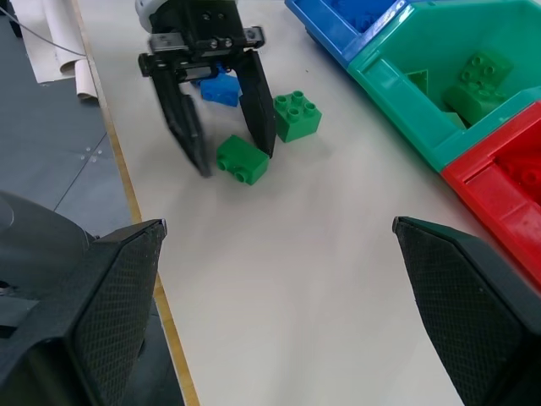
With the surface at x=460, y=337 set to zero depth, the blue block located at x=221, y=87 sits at one hundred eighty-eight millimetres.
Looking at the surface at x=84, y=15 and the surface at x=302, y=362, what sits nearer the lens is the surface at x=302, y=362.
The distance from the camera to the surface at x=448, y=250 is seventy-five millimetres.
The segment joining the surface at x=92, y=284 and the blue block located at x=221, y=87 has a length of two hundred twenty-three millimetres.
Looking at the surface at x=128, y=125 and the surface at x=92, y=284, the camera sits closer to the surface at x=92, y=284.
